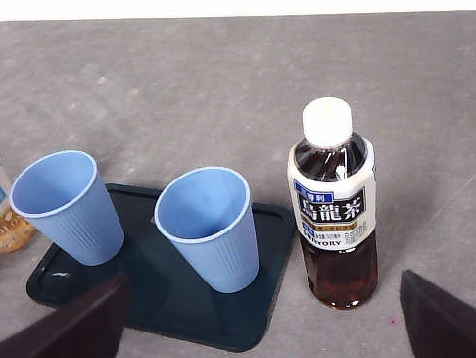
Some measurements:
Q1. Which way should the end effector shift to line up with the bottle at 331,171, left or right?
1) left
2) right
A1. 2) right

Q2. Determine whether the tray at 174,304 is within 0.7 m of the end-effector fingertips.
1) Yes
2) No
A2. 1) Yes

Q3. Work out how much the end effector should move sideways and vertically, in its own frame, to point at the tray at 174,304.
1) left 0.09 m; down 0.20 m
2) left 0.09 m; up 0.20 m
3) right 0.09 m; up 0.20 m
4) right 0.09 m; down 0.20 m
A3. 1) left 0.09 m; down 0.20 m

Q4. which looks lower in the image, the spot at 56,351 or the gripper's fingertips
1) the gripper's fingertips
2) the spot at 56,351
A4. 2) the spot at 56,351

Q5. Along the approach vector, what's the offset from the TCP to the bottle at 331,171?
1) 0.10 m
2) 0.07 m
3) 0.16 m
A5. 3) 0.16 m

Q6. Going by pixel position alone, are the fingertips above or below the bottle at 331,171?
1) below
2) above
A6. 1) below

